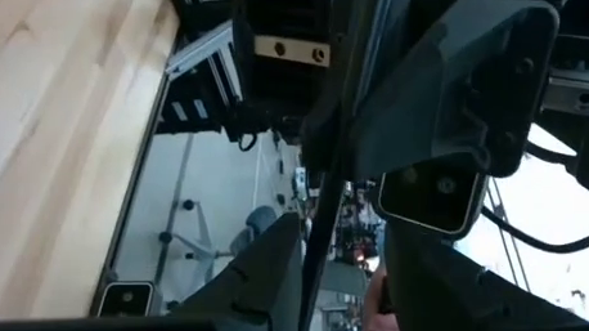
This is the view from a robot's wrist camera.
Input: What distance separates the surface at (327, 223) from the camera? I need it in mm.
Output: about 103mm
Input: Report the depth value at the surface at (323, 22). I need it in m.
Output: about 0.179m
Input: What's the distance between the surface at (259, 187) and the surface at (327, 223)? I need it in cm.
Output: about 412.6cm
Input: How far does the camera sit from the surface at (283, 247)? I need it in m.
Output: about 0.084m
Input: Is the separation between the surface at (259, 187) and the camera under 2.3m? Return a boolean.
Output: false
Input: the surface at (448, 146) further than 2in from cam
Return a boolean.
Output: true
